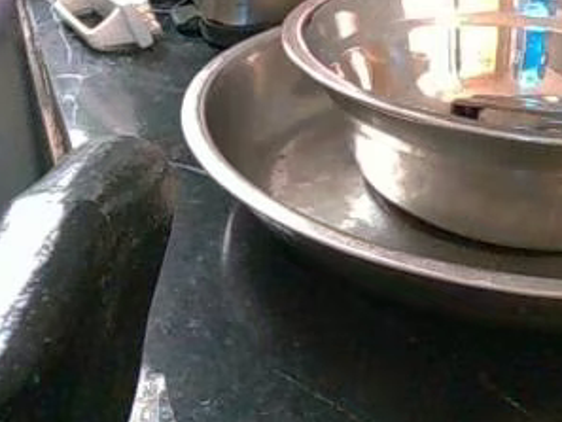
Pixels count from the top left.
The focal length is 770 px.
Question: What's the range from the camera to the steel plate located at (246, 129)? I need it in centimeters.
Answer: 23.7 centimeters

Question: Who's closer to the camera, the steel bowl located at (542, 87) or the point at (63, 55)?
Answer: the steel bowl located at (542, 87)

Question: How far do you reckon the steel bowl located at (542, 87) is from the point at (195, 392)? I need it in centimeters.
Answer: 15.8 centimeters

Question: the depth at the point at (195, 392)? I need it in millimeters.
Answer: 166 millimeters

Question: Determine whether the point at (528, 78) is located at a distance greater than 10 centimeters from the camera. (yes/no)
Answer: yes

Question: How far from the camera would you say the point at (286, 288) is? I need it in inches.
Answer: 7.8 inches

